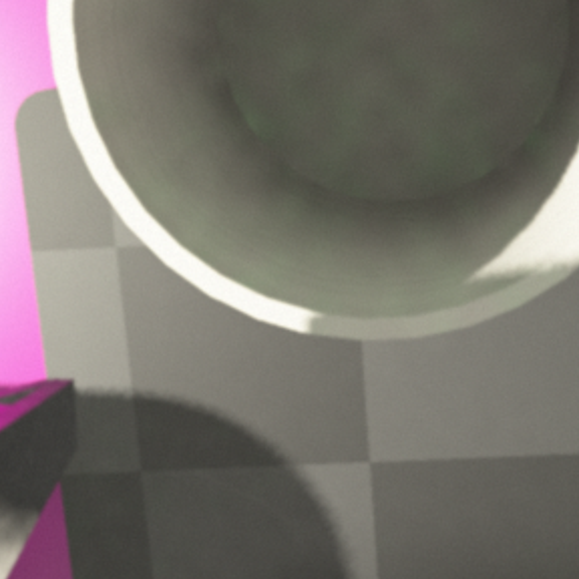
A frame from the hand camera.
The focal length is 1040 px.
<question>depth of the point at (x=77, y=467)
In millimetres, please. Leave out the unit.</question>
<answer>263</answer>
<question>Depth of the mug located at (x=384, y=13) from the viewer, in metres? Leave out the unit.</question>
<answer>0.223</answer>
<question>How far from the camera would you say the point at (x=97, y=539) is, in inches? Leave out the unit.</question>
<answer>10.5</answer>
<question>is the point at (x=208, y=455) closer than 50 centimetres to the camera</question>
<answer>yes</answer>
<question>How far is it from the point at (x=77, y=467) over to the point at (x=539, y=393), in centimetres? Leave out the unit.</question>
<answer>11.4</answer>
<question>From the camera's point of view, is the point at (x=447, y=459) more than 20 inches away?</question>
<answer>no</answer>
